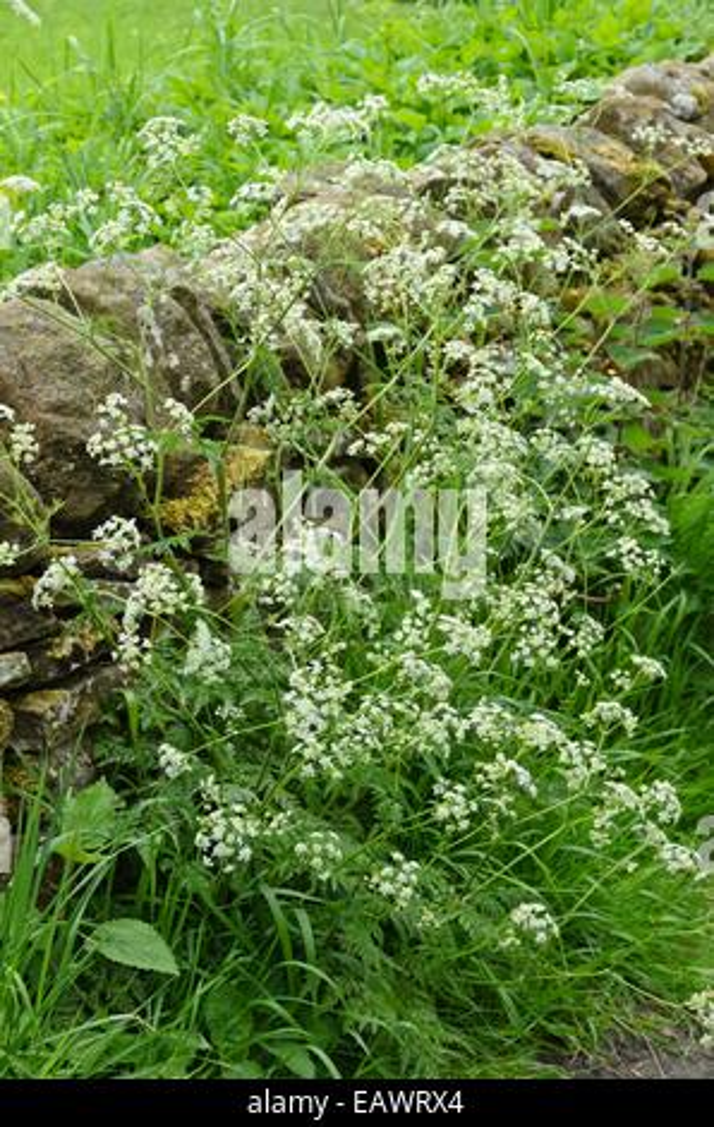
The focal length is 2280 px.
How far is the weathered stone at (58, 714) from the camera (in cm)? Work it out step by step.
Opposite edges: (12, 726), (119, 687)
Real span ~ 22.4 cm
Span in pixels = sqrt((119 - 12)**2 + (726 - 687)**2) = 114 px
Depth = focal length * real span / span in pixels = 2280 * 22.4 / 114 = 448.0 cm
